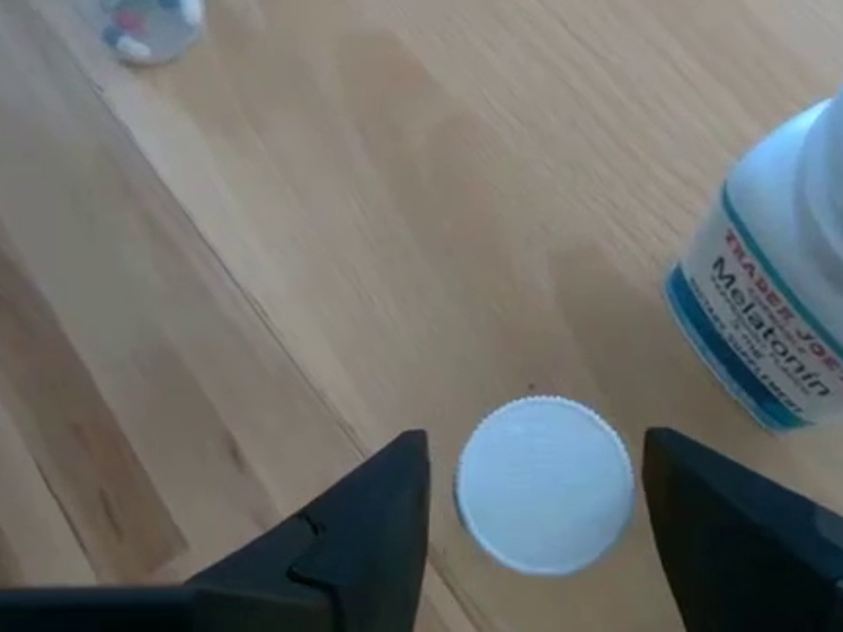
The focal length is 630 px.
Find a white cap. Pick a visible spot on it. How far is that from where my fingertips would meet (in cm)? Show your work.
Where the fingertips would meet: at (548, 453), depth: about 10.9 cm
White cap: at (545, 473), depth: about 9.4 cm
Forward = object depth - fingertip depth = 9.4 - 10.9 = -1.5 cm
Right of the fingertips: about -0.2 cm
Down from the fingertips: about 0.0 cm
Total distance = sqrt(forward^2 + right^2 + down^2) = sqrt((-1.5)^2 + (-0.2)^2 + 0.0^2) = 1.5 cm
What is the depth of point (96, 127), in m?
0.362
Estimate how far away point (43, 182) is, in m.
0.354
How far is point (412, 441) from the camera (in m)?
0.100
